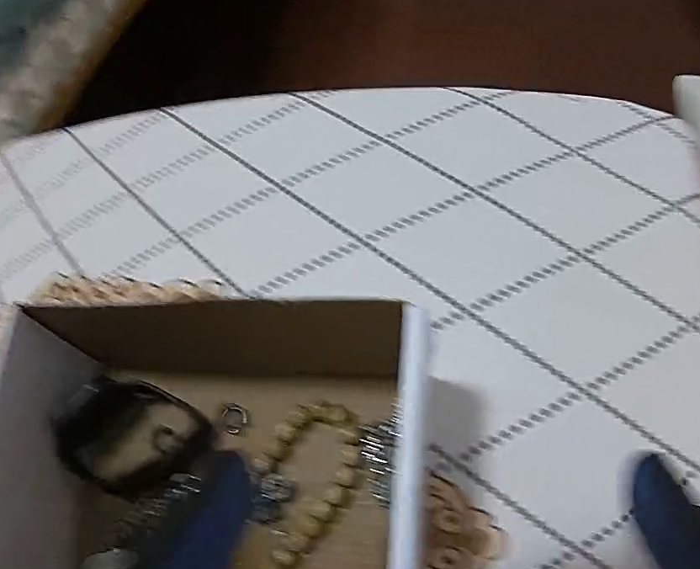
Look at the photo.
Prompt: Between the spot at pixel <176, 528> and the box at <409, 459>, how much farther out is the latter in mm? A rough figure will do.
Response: Roughly 51 millimeters farther from the camera.

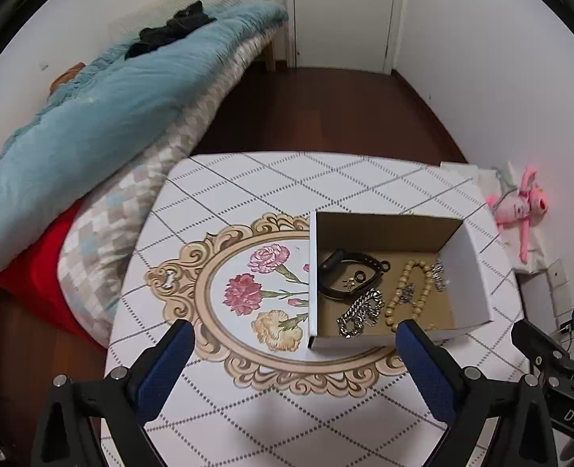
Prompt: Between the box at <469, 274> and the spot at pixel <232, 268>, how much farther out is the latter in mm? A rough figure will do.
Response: Roughly 74 millimeters farther from the camera.

